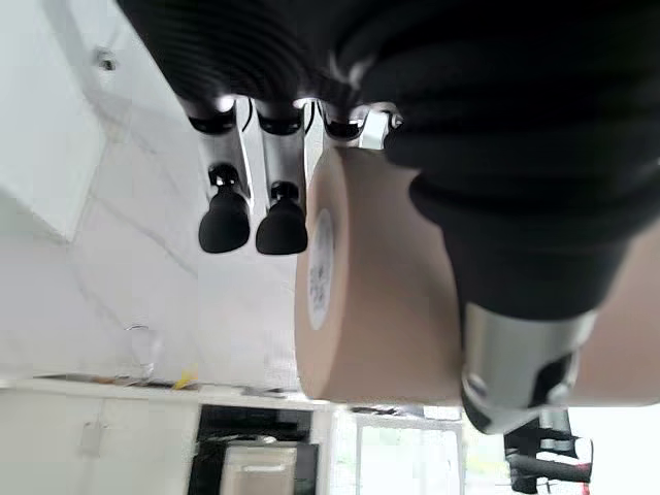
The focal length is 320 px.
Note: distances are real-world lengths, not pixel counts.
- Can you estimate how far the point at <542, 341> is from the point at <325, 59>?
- 3.0 inches
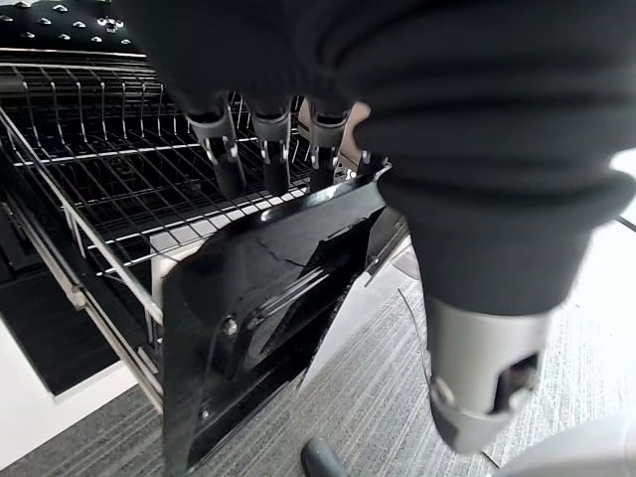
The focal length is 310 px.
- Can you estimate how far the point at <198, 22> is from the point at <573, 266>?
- 3.7 inches
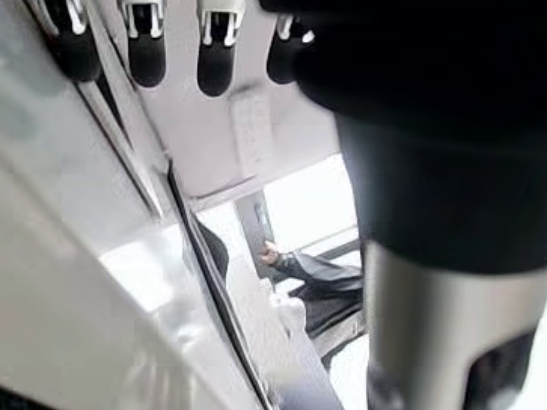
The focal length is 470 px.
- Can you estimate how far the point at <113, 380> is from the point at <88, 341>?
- 1.1 inches
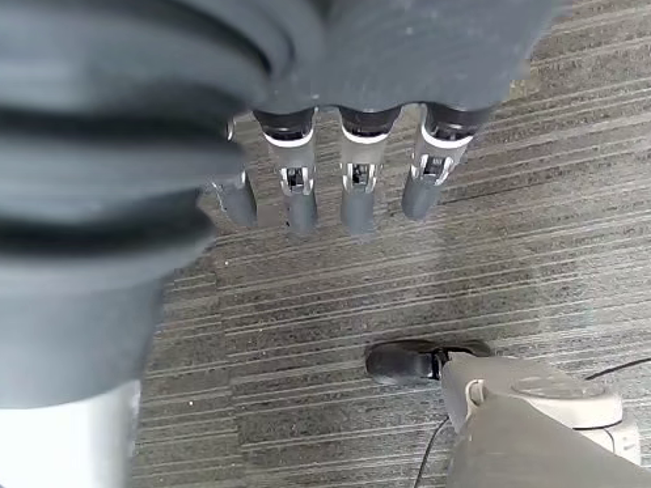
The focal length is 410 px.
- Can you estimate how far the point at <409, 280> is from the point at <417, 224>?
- 3.4 inches
